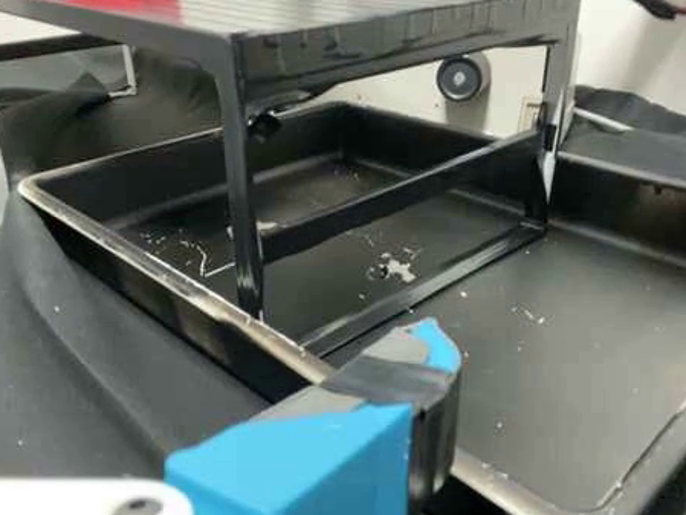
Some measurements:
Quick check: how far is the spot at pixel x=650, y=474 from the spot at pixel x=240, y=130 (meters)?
0.171 meters
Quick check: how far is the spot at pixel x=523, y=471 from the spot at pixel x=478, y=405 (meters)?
0.038 meters
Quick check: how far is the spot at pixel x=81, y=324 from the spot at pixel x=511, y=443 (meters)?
0.189 meters
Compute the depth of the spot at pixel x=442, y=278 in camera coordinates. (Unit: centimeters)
37.7 centimeters
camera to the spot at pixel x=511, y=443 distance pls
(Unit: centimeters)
26.9 centimeters
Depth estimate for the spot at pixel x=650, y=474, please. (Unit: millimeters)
194 millimeters
